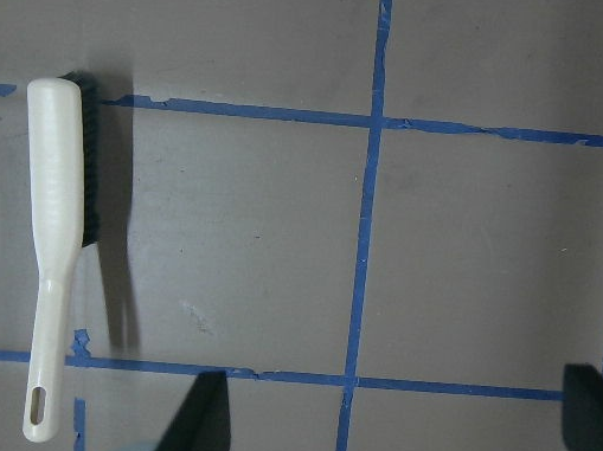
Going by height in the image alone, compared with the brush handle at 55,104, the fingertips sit lower.
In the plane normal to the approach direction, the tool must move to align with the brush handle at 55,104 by 232 mm to the left and 87 mm up.
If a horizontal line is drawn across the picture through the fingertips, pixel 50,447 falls below it.
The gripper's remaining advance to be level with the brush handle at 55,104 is 258 mm.
